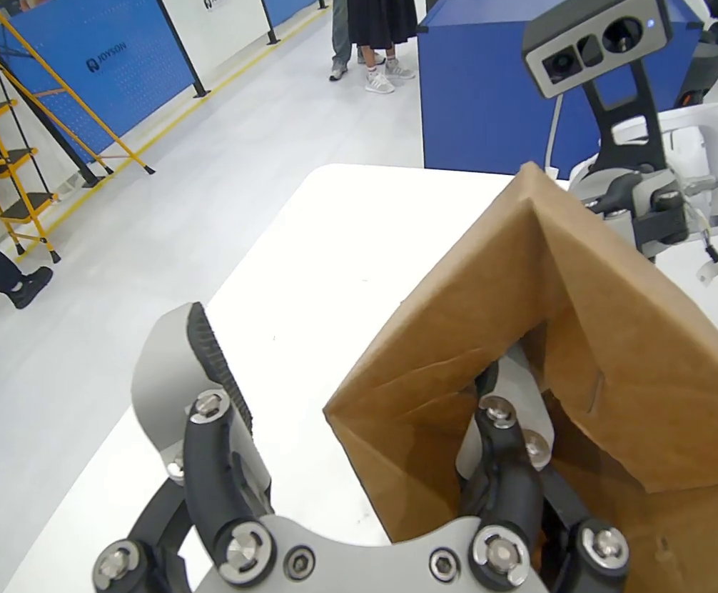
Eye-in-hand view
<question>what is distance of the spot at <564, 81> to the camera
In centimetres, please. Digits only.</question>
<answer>18.3</answer>
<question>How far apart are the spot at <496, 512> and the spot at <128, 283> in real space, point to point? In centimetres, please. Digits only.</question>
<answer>204.8</answer>
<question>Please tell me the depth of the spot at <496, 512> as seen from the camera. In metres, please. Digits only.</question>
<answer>0.064</answer>
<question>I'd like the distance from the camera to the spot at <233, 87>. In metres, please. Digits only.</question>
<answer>3.305</answer>
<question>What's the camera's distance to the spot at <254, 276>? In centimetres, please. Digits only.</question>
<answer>57.6</answer>
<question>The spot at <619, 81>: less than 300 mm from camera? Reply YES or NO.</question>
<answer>NO</answer>
